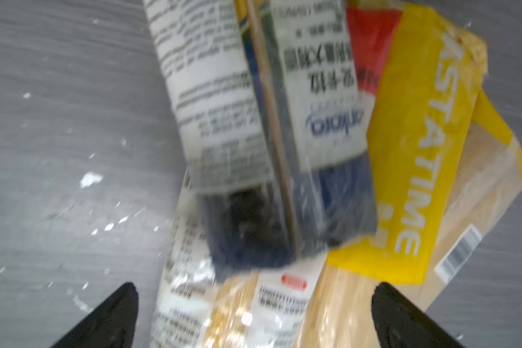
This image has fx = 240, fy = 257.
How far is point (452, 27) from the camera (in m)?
0.133
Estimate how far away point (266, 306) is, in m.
0.119
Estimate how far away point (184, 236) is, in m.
0.121
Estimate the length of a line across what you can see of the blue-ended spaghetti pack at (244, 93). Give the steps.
True size ≈ 7.2 cm
Edge pixels: (172, 111), (354, 68)
Apparent size = √((354 - 172)² + (111 - 68)²) = 187 px
